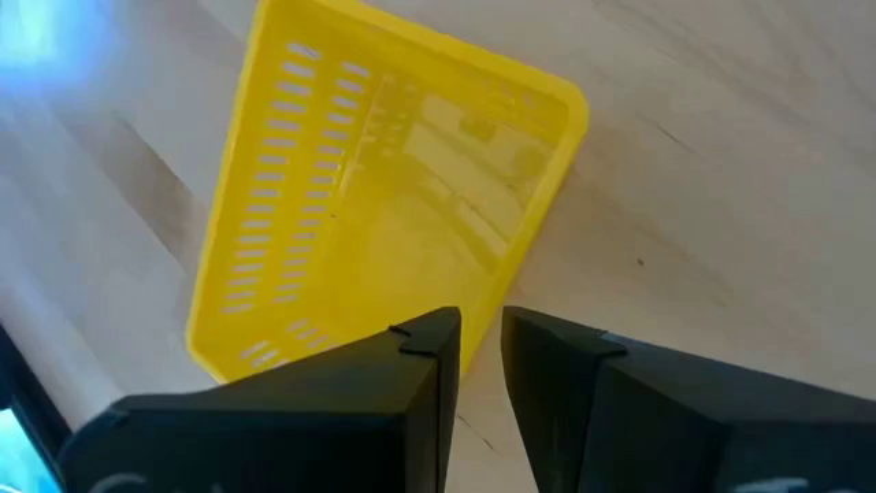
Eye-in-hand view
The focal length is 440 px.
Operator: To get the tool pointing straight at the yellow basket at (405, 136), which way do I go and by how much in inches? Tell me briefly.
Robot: The move is 1.0 inches left and 1.4 inches up.
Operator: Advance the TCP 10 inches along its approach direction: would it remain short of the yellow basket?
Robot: no
